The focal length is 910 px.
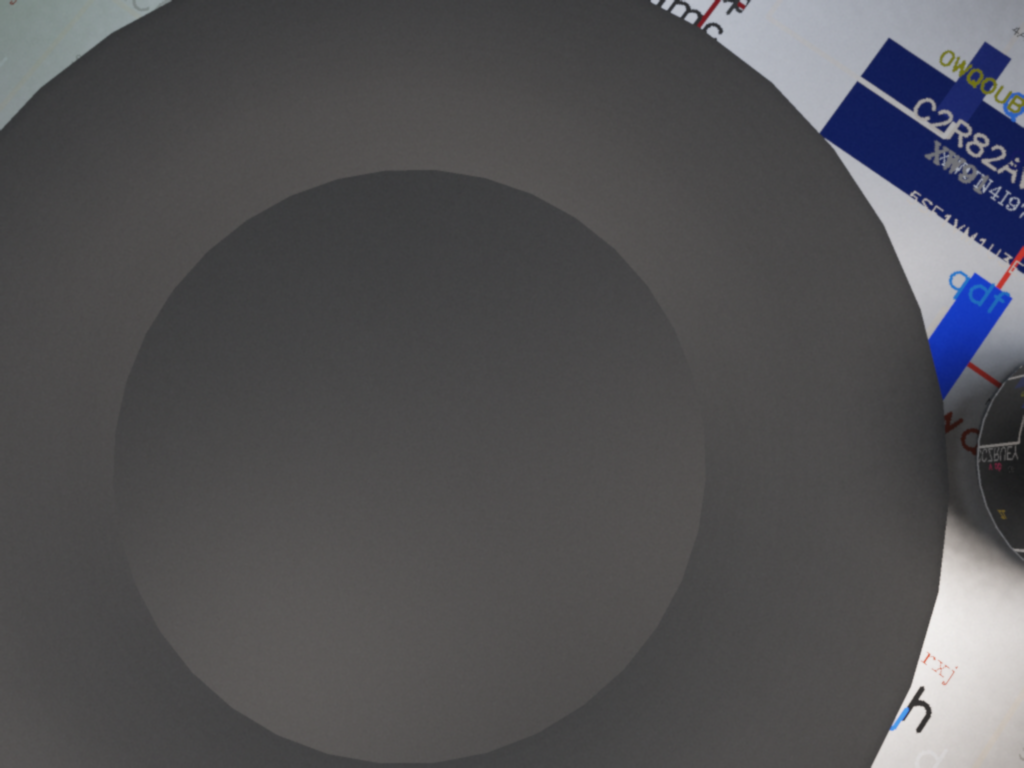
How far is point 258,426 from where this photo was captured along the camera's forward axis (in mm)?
239

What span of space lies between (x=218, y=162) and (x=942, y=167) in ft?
0.65

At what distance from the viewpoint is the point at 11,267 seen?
0.23 meters

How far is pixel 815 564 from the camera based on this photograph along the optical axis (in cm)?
22.7

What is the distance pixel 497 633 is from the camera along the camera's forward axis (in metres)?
0.23

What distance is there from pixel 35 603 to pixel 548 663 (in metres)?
0.13

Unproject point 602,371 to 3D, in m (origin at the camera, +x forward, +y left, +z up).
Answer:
(0.241, -0.024, 0.003)

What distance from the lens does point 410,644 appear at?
23.2cm

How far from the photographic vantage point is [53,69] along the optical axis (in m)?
0.26

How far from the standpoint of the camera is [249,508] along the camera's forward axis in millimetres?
237

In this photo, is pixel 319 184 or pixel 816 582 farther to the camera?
pixel 319 184

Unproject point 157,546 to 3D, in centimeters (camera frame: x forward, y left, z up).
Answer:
(23.5, 9.1, -4.2)

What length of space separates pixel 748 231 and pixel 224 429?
14.6 cm

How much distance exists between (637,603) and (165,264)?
0.500 ft

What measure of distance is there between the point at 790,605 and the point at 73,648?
0.584 ft

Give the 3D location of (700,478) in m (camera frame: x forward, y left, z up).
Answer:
(0.237, -0.049, -0.025)

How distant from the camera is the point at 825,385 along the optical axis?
0.23 m

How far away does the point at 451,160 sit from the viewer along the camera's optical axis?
247mm

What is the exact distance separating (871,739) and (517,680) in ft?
0.28
